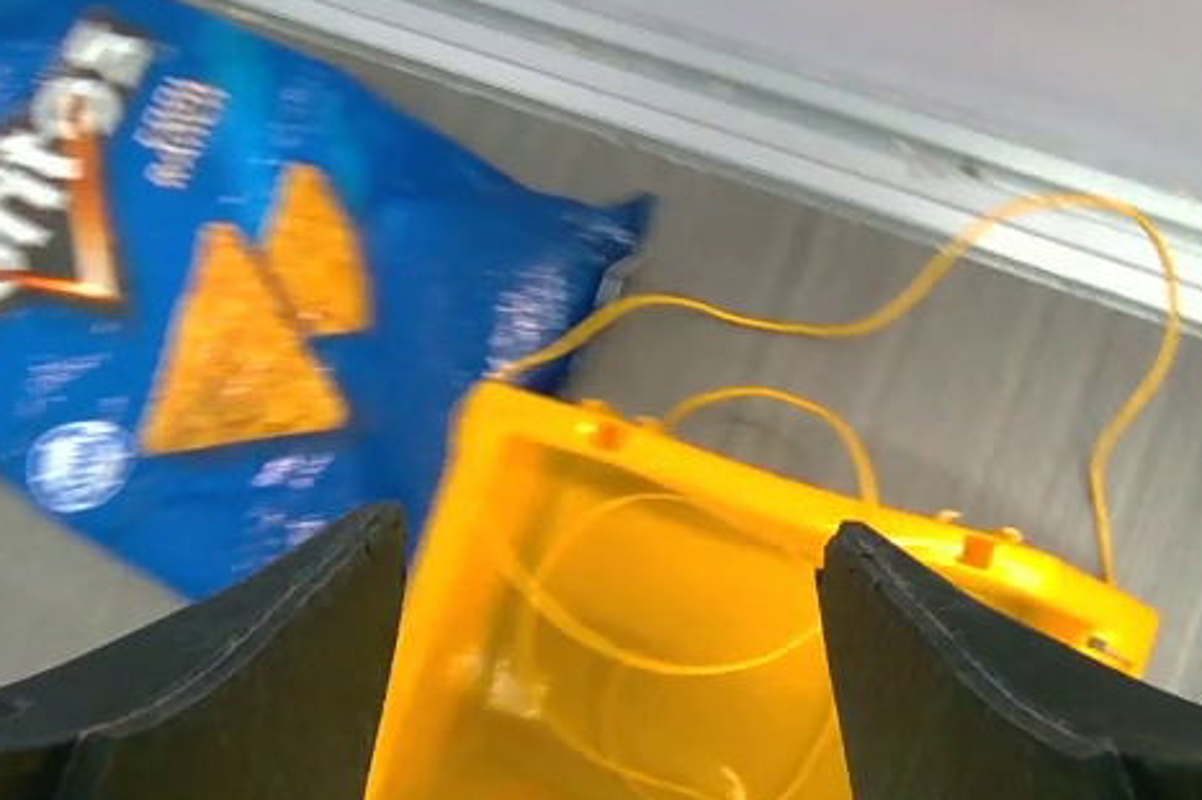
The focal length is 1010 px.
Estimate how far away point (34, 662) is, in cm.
34.6
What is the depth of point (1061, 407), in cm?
29.5
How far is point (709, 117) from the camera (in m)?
0.360
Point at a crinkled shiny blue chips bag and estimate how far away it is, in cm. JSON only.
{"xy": [117, 235], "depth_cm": 32.7}
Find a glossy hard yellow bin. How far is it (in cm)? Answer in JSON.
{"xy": [608, 770], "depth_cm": 30.2}
